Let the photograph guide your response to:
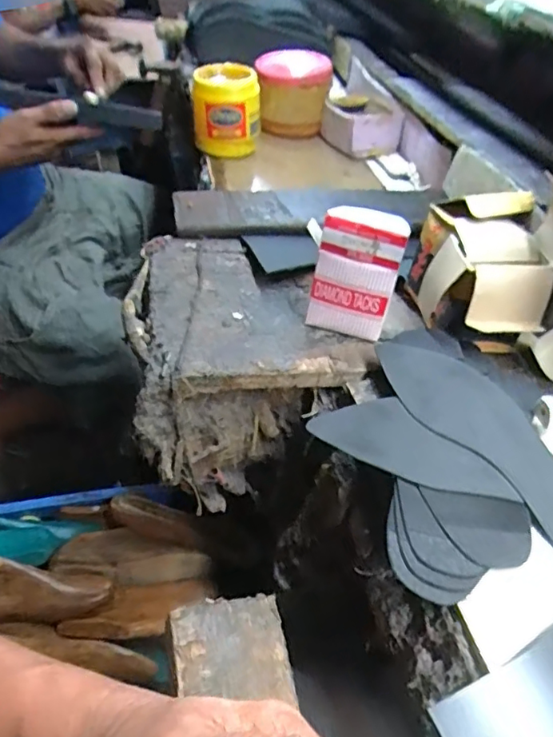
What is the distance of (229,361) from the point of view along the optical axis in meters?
0.498

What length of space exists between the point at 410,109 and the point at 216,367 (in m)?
0.563

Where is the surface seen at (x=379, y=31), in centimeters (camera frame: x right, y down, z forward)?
(23.6, -76.9, 127.3)

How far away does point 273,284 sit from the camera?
0.597m

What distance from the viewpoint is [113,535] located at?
31.26 inches

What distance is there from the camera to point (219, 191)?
0.710 meters

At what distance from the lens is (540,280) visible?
0.497m

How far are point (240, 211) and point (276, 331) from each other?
0.206 meters

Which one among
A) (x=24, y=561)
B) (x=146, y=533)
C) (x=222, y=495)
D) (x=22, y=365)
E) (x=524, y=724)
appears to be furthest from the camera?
(x=22, y=365)

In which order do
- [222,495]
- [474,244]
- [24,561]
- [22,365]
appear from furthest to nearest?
[22,365] > [24,561] > [222,495] > [474,244]

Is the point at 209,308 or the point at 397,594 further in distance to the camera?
the point at 209,308

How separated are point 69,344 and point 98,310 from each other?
0.082 meters

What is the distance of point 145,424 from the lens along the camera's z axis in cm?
47.6

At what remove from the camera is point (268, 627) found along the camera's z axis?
44.8 cm

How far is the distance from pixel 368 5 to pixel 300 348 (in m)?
1.137

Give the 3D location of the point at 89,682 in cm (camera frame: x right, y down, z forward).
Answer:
(-9.5, 15.8, 28.1)

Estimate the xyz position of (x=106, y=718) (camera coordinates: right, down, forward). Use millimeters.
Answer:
(-80, 164, 261)

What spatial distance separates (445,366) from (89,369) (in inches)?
24.47

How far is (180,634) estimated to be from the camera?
0.424 m

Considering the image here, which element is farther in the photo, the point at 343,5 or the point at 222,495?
the point at 343,5

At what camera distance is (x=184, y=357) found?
49.3 cm

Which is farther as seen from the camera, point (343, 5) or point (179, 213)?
point (343, 5)

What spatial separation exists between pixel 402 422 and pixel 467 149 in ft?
1.231
